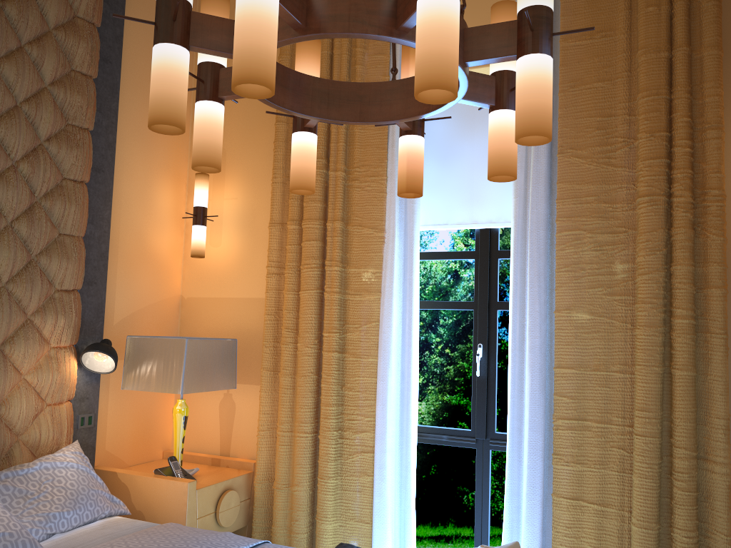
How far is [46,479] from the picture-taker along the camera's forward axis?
2.95 m

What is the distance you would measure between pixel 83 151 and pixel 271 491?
2160mm

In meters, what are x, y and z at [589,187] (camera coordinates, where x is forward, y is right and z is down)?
(3.13, 1.11, -0.49)

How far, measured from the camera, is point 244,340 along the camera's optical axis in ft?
13.2

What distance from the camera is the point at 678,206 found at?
291cm

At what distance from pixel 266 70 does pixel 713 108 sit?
247 cm

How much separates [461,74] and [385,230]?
6.39 feet

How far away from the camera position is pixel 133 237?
3.85 metres

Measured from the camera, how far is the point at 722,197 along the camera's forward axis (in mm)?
2849

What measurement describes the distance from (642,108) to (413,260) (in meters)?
1.36

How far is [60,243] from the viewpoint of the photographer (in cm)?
327

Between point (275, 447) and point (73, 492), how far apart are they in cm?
112

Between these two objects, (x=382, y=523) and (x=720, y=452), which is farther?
(x=382, y=523)

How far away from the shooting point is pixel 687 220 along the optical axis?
114 inches

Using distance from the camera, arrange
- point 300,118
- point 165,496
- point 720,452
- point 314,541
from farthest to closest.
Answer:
point 314,541 → point 165,496 → point 720,452 → point 300,118

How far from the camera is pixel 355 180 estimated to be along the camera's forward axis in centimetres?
362

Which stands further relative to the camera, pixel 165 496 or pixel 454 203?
pixel 454 203

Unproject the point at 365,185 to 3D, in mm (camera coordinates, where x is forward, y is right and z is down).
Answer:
(3602, 2, -577)

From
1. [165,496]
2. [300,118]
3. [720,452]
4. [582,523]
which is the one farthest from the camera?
[165,496]

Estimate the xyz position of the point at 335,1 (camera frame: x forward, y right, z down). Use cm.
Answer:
(143, -7, -64)

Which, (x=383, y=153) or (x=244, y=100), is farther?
(x=244, y=100)

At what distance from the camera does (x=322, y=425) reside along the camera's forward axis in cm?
352

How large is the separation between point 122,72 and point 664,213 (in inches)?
122
